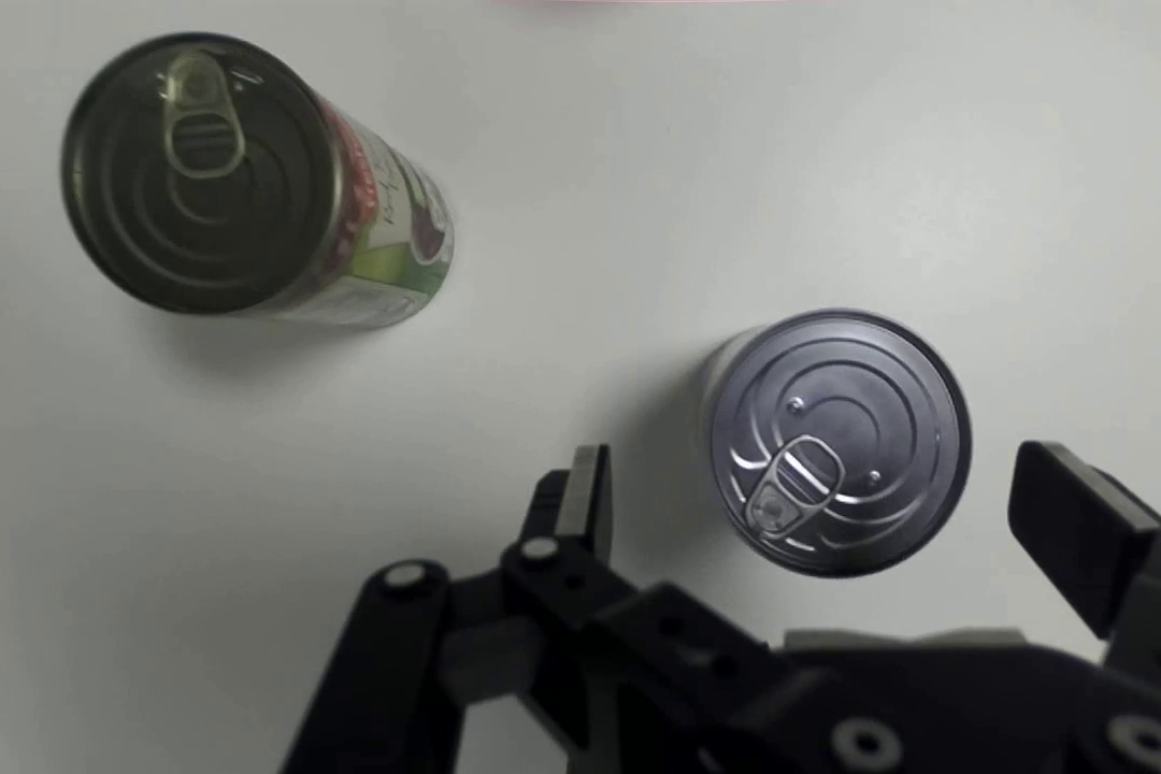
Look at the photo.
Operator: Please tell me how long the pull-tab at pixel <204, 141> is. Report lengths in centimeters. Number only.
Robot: 3.3
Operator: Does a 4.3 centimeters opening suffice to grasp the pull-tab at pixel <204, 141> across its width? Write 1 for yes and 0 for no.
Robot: 1
